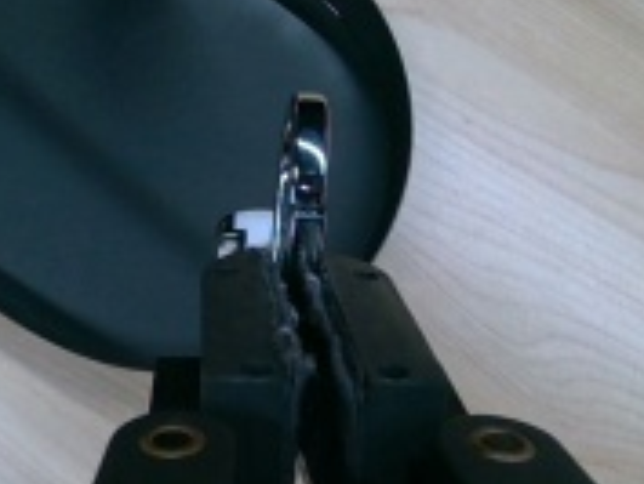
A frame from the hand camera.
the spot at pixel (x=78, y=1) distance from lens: 11 inches
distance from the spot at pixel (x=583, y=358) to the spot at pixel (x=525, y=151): 3 inches
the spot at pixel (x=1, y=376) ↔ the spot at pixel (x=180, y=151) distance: 4 inches
